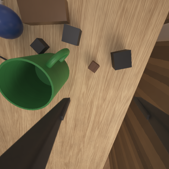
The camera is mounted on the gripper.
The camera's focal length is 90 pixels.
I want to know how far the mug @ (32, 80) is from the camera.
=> Close to 9in.
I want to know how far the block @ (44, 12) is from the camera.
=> Close to 7in.
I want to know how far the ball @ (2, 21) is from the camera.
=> Close to 7in.
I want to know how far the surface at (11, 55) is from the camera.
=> Close to 10in.
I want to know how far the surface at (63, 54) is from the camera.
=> Close to 6in.
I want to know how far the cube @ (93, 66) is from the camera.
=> Close to 9in.
